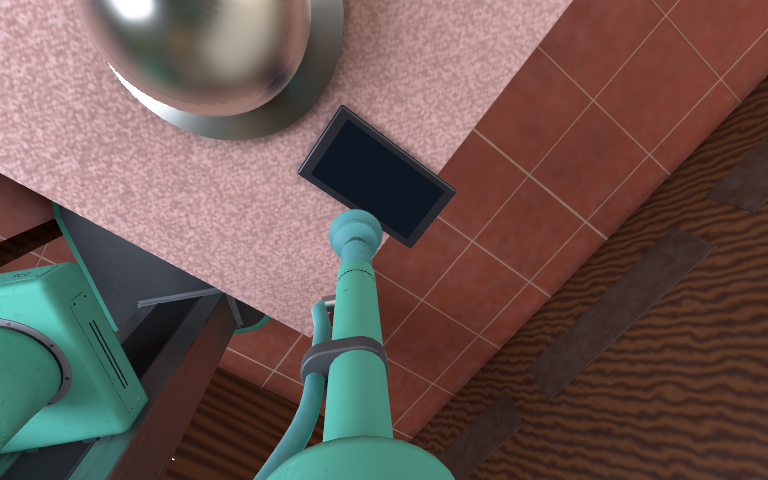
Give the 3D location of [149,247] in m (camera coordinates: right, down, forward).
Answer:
(-0.305, 0.010, 0.490)

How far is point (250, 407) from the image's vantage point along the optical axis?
1447 mm

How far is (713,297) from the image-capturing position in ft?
3.296

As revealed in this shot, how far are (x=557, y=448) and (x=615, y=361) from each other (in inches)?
12.40

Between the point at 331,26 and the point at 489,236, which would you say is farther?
the point at 489,236

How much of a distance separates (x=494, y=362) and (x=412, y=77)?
138.6 cm

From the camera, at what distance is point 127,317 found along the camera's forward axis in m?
1.104

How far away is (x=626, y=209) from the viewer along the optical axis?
1.378 m

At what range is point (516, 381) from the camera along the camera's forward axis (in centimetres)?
140.6

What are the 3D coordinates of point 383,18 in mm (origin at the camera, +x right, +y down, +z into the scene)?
(-1, -242, 412)

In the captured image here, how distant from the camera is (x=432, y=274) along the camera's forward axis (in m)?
1.421

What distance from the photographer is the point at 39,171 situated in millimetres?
445

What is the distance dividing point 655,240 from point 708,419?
0.575m

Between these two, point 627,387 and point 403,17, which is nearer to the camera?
point 403,17

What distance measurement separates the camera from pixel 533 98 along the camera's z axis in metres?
1.208

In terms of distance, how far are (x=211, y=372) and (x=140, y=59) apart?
0.811 m

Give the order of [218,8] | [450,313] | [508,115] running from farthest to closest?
[450,313], [508,115], [218,8]

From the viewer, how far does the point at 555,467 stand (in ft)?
3.636

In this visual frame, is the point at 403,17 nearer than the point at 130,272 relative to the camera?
Yes

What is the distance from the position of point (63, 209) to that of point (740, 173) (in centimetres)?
190.2

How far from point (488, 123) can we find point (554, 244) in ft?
1.735

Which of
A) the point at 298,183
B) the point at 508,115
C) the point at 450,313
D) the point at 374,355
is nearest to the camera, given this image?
the point at 374,355

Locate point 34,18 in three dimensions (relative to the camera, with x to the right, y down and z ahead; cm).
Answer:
(-36.1, -22.9, 38.9)
